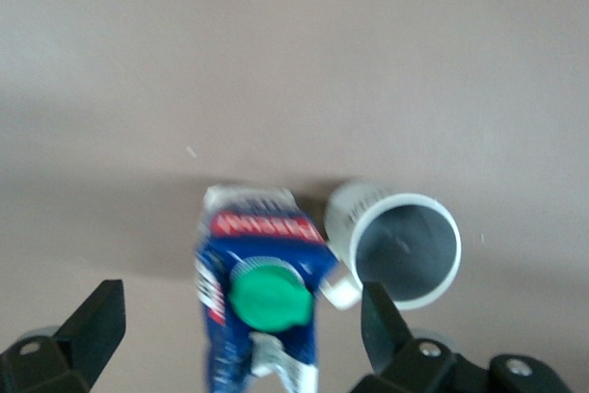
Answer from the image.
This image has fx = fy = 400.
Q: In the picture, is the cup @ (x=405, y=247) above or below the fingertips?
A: above
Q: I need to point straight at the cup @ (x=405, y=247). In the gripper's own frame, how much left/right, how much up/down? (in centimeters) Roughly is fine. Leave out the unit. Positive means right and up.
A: [13, -3]
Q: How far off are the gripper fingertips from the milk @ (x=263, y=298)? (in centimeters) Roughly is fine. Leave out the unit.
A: 5
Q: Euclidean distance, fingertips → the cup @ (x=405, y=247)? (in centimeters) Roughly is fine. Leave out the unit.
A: 22
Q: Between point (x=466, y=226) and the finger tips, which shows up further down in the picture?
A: the finger tips
